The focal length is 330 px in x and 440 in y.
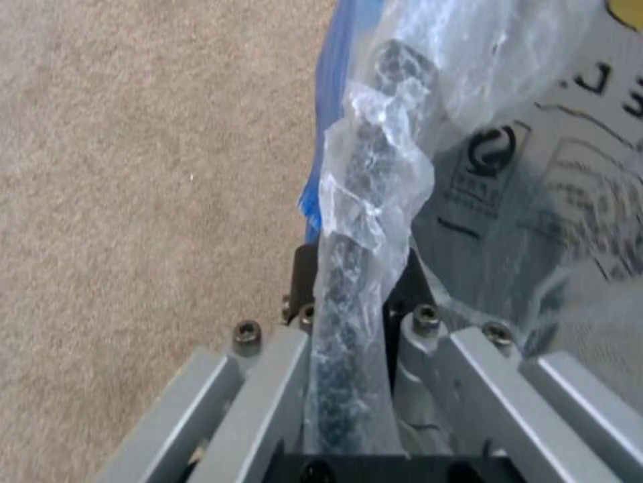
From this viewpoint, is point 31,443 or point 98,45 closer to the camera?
point 31,443

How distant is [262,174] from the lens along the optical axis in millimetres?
324

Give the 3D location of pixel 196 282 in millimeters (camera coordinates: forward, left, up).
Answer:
(315, 120, -28)

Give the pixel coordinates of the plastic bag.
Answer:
[375,194]

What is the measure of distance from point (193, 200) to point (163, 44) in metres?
0.13

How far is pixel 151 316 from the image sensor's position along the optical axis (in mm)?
310

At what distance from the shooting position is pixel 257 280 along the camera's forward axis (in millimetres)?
319

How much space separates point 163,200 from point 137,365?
120 millimetres

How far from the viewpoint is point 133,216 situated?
31.7cm

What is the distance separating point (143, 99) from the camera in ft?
1.07

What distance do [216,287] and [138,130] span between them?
0.463 feet

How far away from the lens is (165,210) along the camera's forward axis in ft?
1.04

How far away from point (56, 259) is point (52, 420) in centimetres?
11.2

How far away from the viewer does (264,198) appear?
322 millimetres

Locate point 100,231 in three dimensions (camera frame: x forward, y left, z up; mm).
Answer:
(315, 215, 9)

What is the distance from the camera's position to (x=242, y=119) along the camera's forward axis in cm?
32.8
